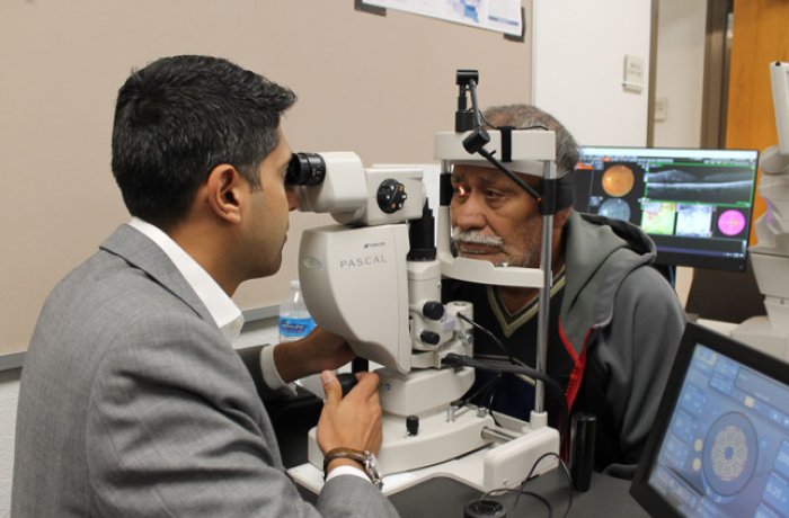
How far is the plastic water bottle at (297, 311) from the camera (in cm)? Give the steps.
Edges: (295, 280), (295, 340)
Real span ≈ 15.1 cm
Span in the image = 340 - 280 = 60 px
Focal length ≈ 660 px
Distance = focal length * real span / span in the image = 660 * 15.1 / 60 = 166.1 cm
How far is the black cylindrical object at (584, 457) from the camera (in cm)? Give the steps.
Edges: (584, 413), (580, 493)
Real span ≈ 12.1 cm
Span in the image = sqrt((584 - 580)^2 + (493 - 413)^2) = 80 px
Distance = focal length * real span / span in the image = 660 * 12.1 / 80 = 99.8 cm
